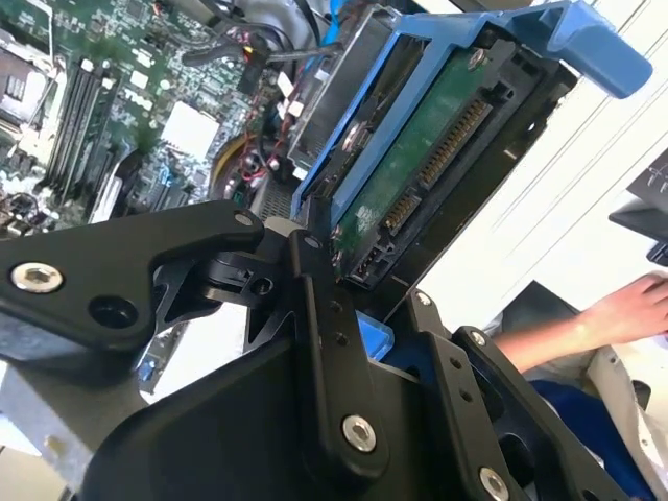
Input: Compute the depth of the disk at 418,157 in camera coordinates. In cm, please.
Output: 11.4 cm
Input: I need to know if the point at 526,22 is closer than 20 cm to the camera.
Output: yes
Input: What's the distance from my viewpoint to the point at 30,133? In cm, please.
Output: 41.7 cm
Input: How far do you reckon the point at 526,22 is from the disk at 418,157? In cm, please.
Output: 4.0 cm
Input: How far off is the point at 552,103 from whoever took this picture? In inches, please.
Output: 3.8 in
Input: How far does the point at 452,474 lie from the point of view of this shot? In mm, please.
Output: 71 mm
